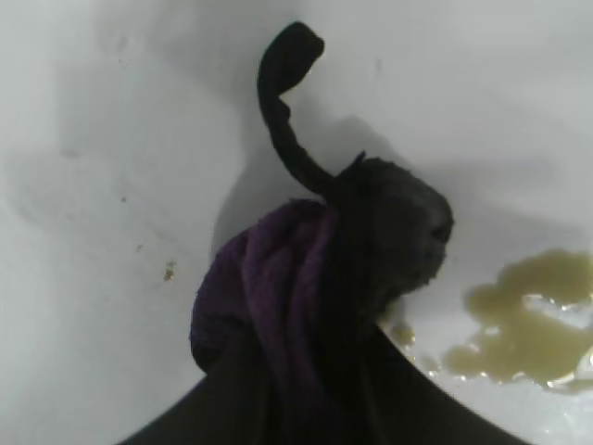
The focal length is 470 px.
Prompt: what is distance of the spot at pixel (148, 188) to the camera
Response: ~15.5 cm

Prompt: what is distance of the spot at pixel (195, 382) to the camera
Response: ~15.8 cm

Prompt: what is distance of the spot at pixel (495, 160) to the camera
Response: ~13.0 cm

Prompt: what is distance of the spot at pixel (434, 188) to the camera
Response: ~13.4 cm

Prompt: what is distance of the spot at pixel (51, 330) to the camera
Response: ~16.8 cm

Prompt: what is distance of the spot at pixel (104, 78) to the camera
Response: ~15.6 cm

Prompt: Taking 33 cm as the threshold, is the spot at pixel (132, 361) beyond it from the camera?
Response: no

